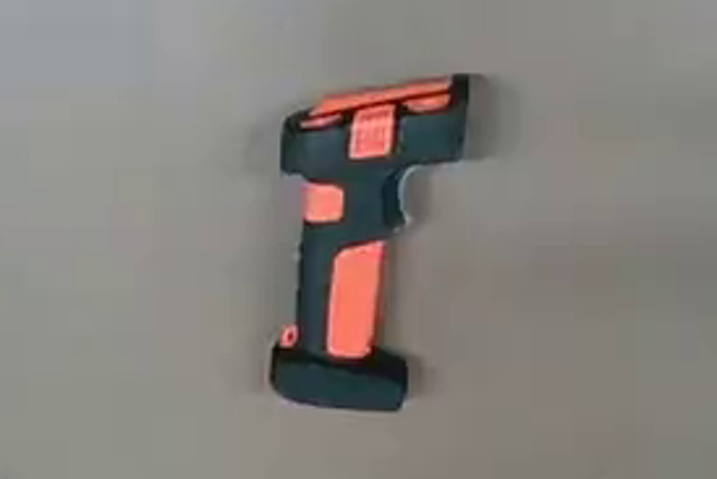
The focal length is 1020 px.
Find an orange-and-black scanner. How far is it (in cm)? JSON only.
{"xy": [357, 236], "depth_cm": 55.0}
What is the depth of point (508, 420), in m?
0.605
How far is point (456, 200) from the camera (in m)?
0.588
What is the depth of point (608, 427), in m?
0.602
